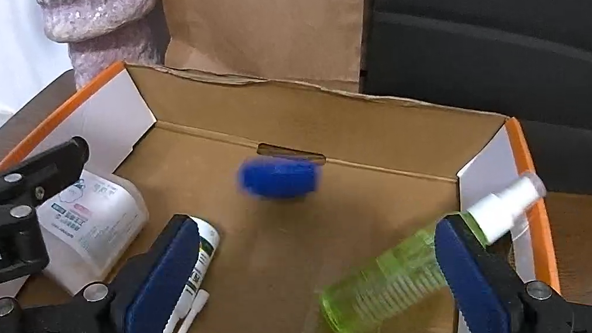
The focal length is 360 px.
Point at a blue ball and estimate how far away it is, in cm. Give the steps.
Position in the image: (279, 177)
Endpoints: (238, 178), (317, 178)
Apparent span = 317 - 238 = 79 px
True span ≈ 5.4 cm
Distance = focal length * true span / apparent span = 360 * 5.4 / 79 = 24.6 cm
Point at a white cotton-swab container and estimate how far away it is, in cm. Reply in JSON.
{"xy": [88, 226], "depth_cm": 17.5}
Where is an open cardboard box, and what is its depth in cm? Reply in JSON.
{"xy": [323, 103], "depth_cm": 25.7}
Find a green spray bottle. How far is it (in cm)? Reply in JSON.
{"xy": [400, 273], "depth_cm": 16.5}
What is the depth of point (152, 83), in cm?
29.2
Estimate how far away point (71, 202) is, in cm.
18.7
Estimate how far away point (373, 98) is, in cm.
24.4
